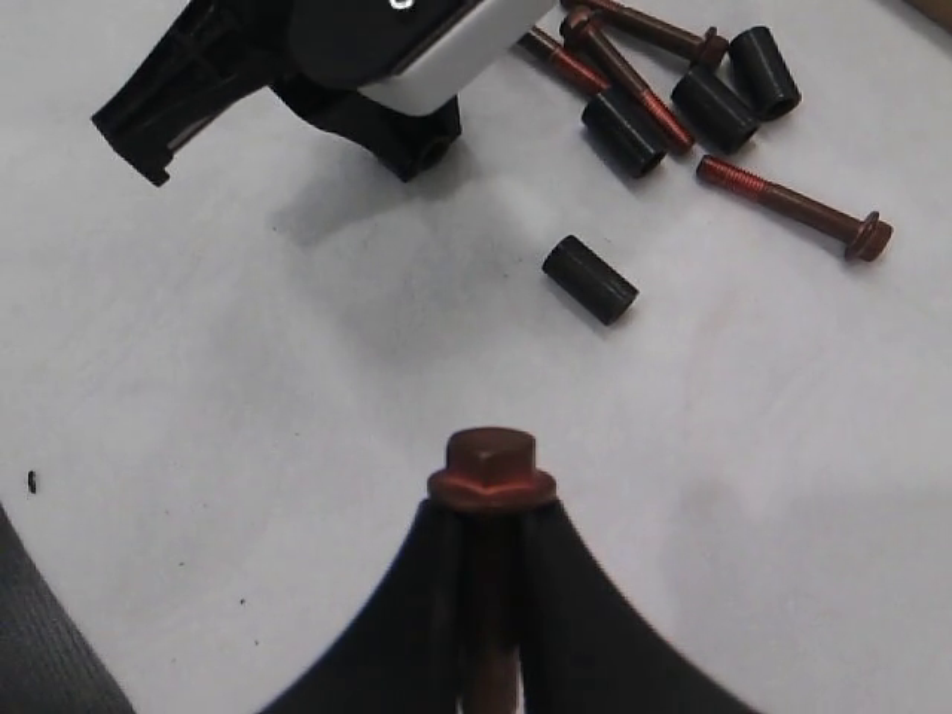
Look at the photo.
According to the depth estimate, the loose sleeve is 26.4 centimeters from the camera.
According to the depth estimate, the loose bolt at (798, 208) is 27.9 centimeters from the camera.
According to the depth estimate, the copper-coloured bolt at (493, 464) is 10.3 centimeters from the camera.
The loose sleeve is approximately 1.7 centimeters in width.
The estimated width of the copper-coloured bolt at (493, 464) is 1.6 centimeters.
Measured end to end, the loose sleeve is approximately 3.5 centimeters.
